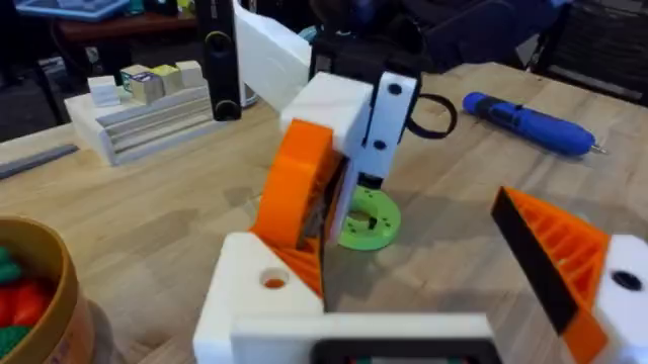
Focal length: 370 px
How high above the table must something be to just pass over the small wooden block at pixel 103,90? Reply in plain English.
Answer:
Its top is 8.2 centimeters up.
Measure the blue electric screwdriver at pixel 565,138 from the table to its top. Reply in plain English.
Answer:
I'd say 4.2 centimeters.
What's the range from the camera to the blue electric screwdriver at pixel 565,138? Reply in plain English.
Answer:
I'd estimate 54.5 centimeters.
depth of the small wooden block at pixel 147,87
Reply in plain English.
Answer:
Roughly 48.6 centimeters.
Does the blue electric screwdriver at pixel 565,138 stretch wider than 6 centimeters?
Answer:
Nope
